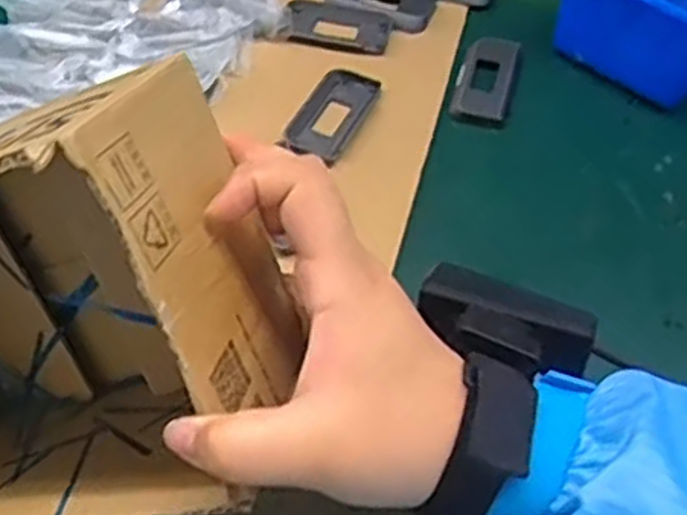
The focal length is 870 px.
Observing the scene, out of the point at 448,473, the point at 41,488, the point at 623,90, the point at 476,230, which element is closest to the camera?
the point at 448,473

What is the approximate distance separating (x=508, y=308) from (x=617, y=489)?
92 mm

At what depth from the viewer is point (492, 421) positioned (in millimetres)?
308

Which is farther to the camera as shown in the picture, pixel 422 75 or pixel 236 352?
pixel 422 75

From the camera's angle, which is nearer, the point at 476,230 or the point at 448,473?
the point at 448,473

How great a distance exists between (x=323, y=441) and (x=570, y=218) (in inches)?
10.62

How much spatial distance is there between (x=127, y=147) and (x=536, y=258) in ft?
0.886

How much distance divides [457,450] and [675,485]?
0.068m

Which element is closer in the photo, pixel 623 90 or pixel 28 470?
pixel 28 470

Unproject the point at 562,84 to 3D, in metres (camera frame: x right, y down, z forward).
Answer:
(0.141, -0.114, 0.568)

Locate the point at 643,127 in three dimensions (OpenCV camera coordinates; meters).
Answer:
(0.184, -0.082, 0.548)

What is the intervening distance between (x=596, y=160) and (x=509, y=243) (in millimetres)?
90

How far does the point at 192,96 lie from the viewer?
0.336 metres

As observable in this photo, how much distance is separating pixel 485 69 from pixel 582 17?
0.070m

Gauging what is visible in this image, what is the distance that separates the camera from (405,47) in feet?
1.907

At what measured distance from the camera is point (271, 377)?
345 millimetres

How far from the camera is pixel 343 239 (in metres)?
0.314

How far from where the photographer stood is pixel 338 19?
0.600 meters

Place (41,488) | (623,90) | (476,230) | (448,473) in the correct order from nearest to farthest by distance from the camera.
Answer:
(448,473)
(41,488)
(476,230)
(623,90)

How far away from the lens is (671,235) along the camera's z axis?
50.2 centimetres

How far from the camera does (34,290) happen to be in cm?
40.7

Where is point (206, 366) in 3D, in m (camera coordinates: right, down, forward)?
(-0.048, 0.037, 0.302)

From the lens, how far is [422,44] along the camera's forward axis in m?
0.584
